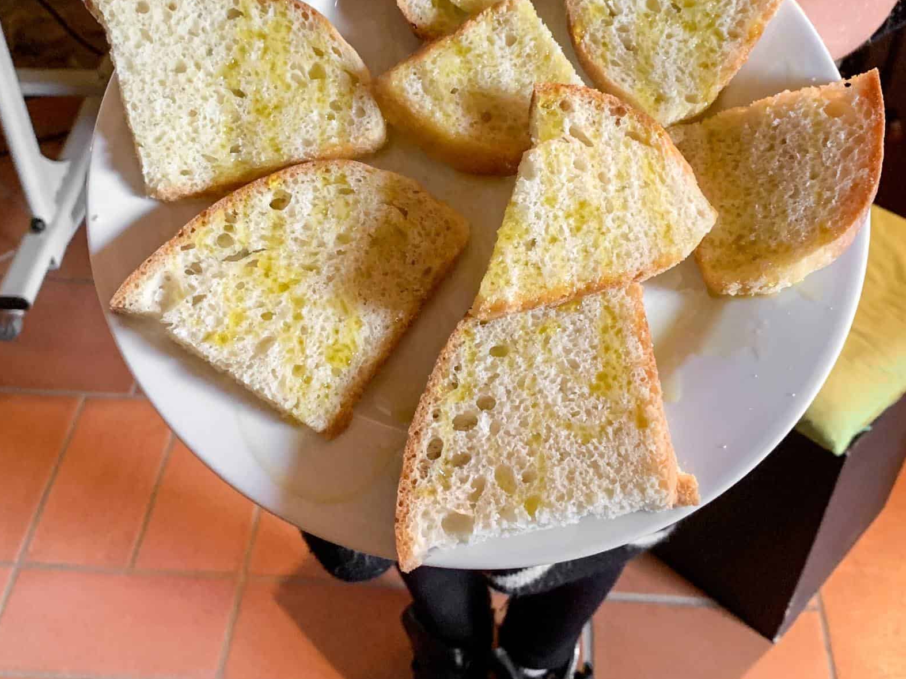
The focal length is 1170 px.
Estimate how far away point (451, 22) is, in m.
0.514
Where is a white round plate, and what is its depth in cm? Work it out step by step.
Location: (693, 327)
Endpoints: (111, 86), (802, 408)
Size in pixels = sqrt((802 - 111)^2 + (408 - 86)^2) = 762 px
Actual size: about 29.8 cm
Depth = focal length * actual size / size in pixels = 1170 * 29.8 / 762 = 45.8 cm
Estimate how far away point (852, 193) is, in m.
0.464
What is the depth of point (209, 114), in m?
0.495
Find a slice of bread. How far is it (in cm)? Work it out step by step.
Location: (302, 281)
Endpoints: (115, 310), (466, 230)
Size in pixels = sqrt((466 - 115)^2 + (310 - 230)^2) = 360 px
Actual size: about 14.7 cm
Depth = focal length * actual size / size in pixels = 1170 * 14.7 / 360 = 47.8 cm
